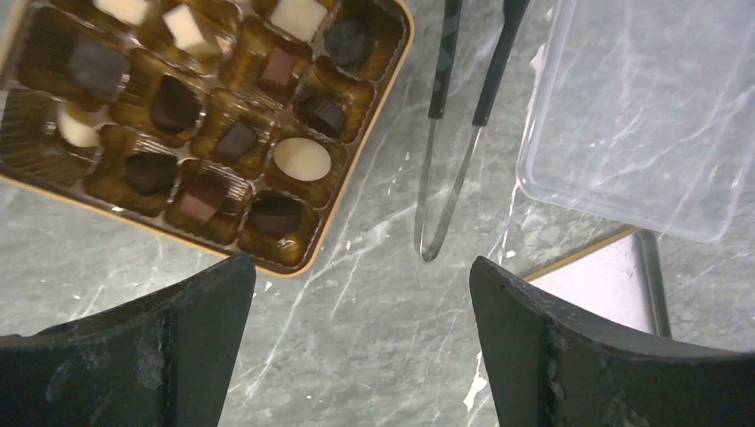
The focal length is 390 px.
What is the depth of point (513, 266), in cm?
34.0
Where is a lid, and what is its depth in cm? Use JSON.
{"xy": [636, 155], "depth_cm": 35.3}
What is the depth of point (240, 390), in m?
0.30
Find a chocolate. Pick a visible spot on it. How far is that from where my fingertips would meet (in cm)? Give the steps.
Where the fingertips would meet: pixel (360, 261), depth ≈ 14.9 cm
Chocolate: pixel (176, 107), depth ≈ 21.3 cm
Ahead = object depth - fingertip depth = 21.3 - 14.9 = 6.4 cm
Right of the fingertips ≈ -10.5 cm
Down from the fingertips ≈ -7.8 cm
Straight-line distance = sqrt(ahead^2 + right^2 + down^2) = sqrt(6.4^2 + (-10.5)^2 + (-7.8)^2) = 14.6 cm
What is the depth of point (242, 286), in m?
0.14
